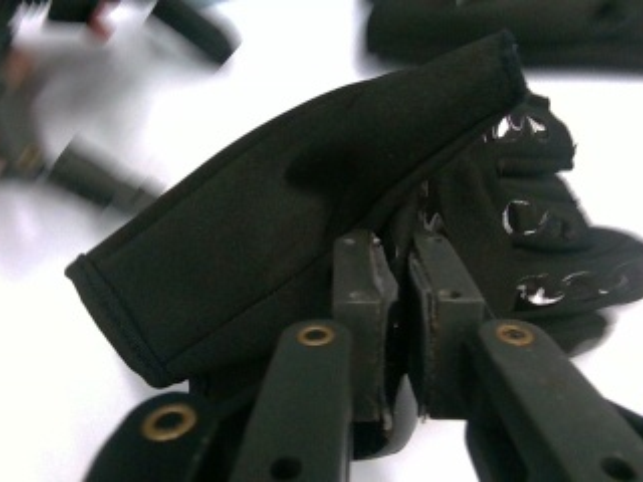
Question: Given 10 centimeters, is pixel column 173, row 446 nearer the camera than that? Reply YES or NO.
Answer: YES

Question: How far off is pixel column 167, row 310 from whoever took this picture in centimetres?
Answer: 12.6

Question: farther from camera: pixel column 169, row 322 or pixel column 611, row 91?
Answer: pixel column 611, row 91

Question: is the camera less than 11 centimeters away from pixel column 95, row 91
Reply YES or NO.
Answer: NO

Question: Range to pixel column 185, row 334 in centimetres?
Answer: 12.5

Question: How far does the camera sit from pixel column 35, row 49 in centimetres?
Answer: 24.1

